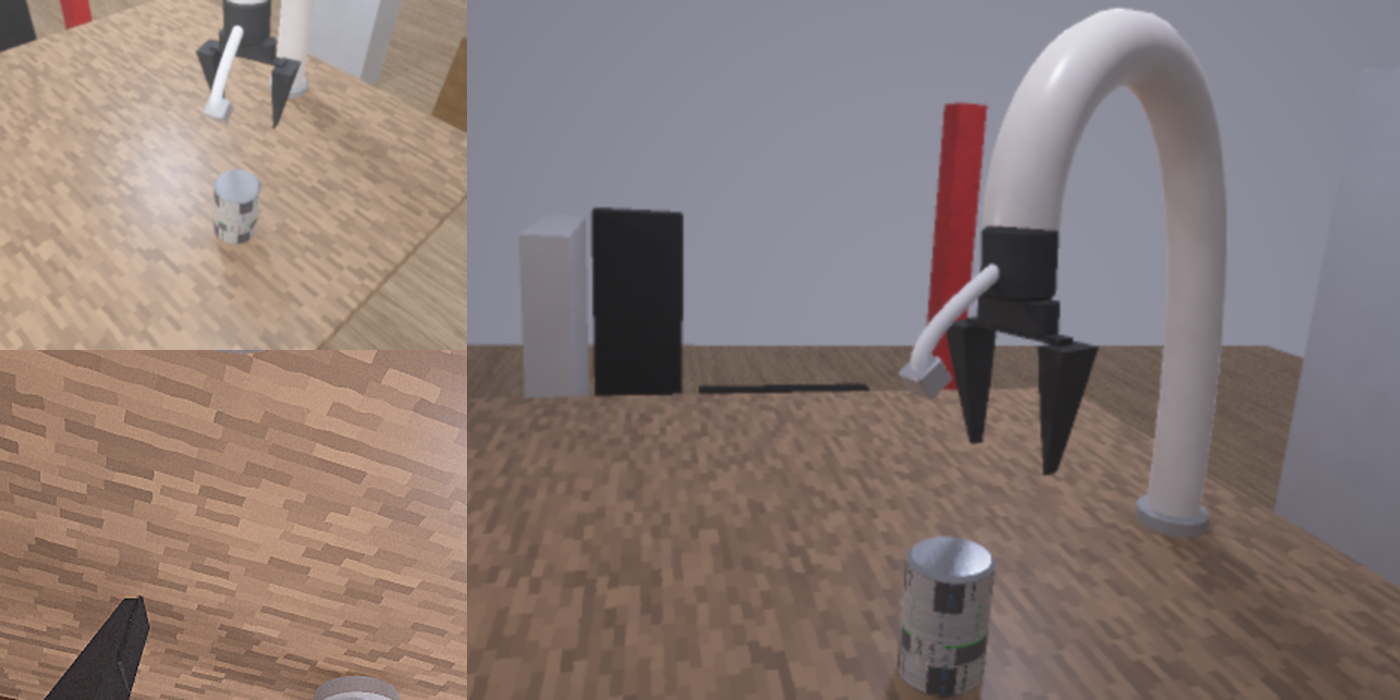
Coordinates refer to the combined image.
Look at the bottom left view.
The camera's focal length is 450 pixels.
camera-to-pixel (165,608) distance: 16.4 in
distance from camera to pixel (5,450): 12.6 in
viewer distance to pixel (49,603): 17.0 in
